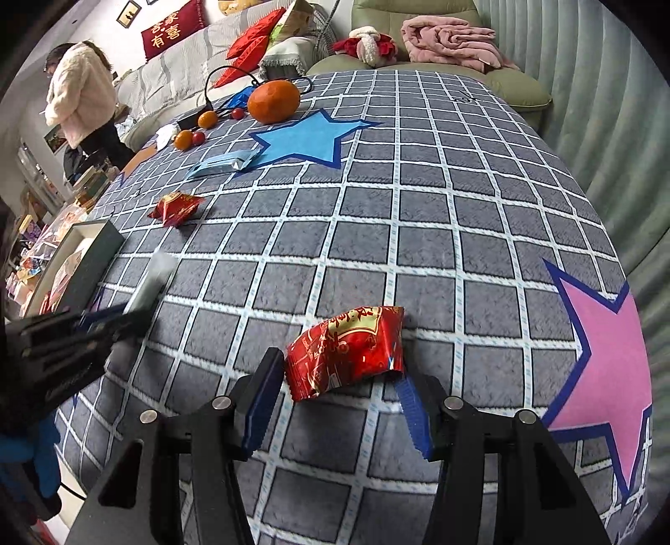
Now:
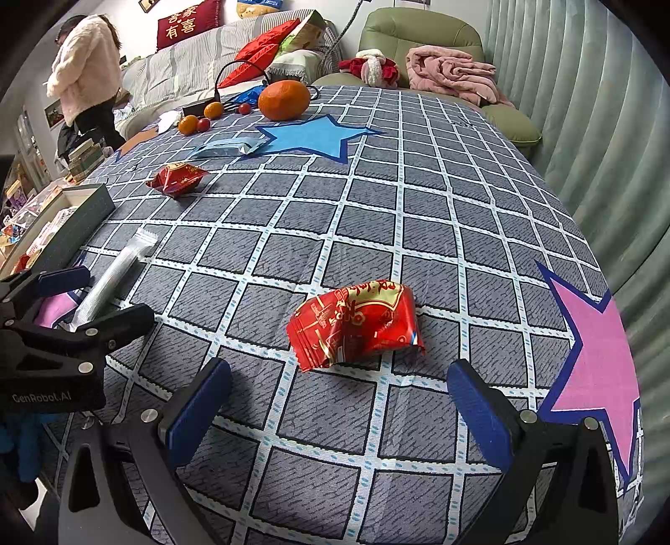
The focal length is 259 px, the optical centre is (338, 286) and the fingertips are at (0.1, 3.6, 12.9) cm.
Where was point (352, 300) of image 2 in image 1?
[334, 331]
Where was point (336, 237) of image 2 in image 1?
[328, 261]
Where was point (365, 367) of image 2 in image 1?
[357, 395]
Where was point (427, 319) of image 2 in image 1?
[419, 343]
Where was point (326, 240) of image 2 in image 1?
[319, 265]
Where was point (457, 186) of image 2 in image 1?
[457, 180]
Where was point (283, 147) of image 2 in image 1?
[276, 156]
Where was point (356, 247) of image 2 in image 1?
[349, 270]
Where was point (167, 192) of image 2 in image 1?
[167, 226]
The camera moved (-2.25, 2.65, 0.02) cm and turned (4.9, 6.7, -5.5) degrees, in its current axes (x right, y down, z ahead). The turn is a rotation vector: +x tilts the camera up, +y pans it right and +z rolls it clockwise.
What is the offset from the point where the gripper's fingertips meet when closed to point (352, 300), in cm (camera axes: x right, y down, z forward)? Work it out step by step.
In image 1: (334, 331)
Lens distortion: small
Without the rotation = (334, 331) rotated by (-4.9, -6.7, 5.5) degrees = (298, 353)
Shift in x = 298 − 352 = -54 px
Pixels from centre = 298 − 338 = -40 px
Depth = (focal length × move right − pixels from centre × move ahead) / shift = (259 × (-2.25) − (-40) × 0.02) / (-54) = (-582.75 − (-0.8)) / (-54) = -581.95 / (-54) = 10.8 cm
Right of the camera = (x − centre x) × depth / focal length = (352 − 338) × 10.8 / 259 = 0.6 cm
Down from the camera = (y − centre y) × depth / focal length = (300 − 286) × 10.8 / 259 = 0.6 cm
Offset = (right, down, depth) − fingertips = (0.6, 0.6, 10.8) − (0.1, 3.6, 12.9) = (0.5, -3.0, -2.1) cm
Between the fingers? no
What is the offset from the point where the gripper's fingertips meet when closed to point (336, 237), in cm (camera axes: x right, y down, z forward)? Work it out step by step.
In image 1: (328, 261)
Lens distortion: small
Without the rotation = (328, 261) rotated by (-4.9, -6.7, 5.5) degrees = (299, 281)
Shift in y = 281 − 237 = 44 px
Pixels from centre = 281 − 286 = -5 px
Depth = (focal length × move down − pixels from centre × move ahead) / shift = (259 × 2.65 − (-5) × 0.02) / 44 = (686.35 − (-0.1)) / 44 = 686.45 / 44 = 15.6 cm
Right of the camera = (x − centre x) × depth / focal length = (336 − 338) × 15.6 / 259 = -0.1 cm
Down from the camera = (y − centre y) × depth / focal length = (237 − 286) × 15.6 / 259 = -3.0 cm
Offset = (right, down, depth) − fingertips = (-0.1, -3.0, 15.6) − (0.1, 3.6, 12.9) = (-0.2, -6.6, 2.7) cm
Between the fingers? no
